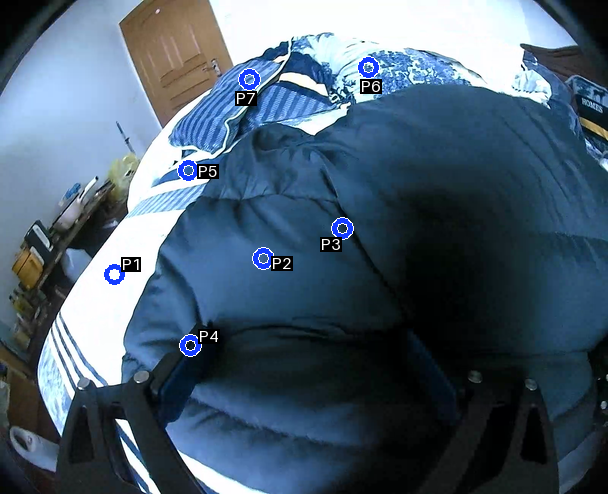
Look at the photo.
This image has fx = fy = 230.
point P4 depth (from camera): 8.3 cm.
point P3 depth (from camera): 10.9 cm.
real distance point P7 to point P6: 36.5 cm.
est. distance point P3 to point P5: 63.6 cm.
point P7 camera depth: 54.8 cm.
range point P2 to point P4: 5.1 cm.
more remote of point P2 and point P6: Point P6.
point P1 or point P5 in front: Point P1.
